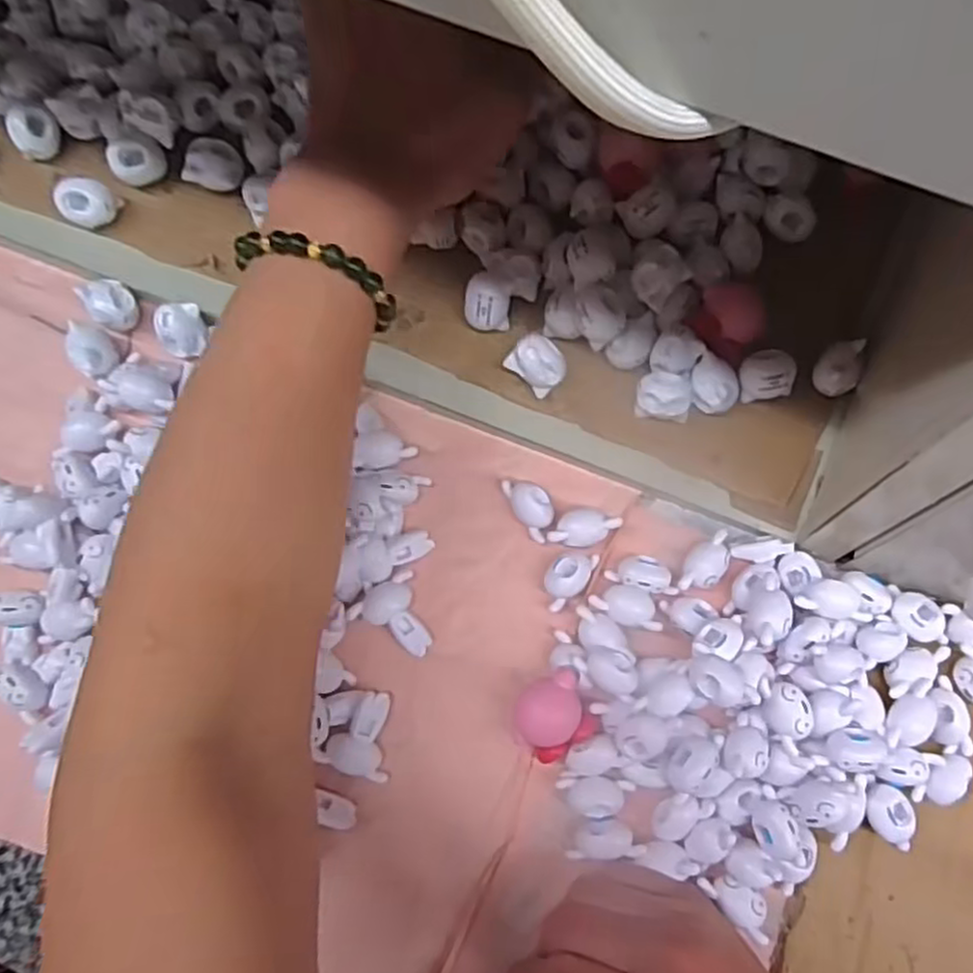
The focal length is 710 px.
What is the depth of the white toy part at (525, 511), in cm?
33.4
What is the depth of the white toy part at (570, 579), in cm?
32.6
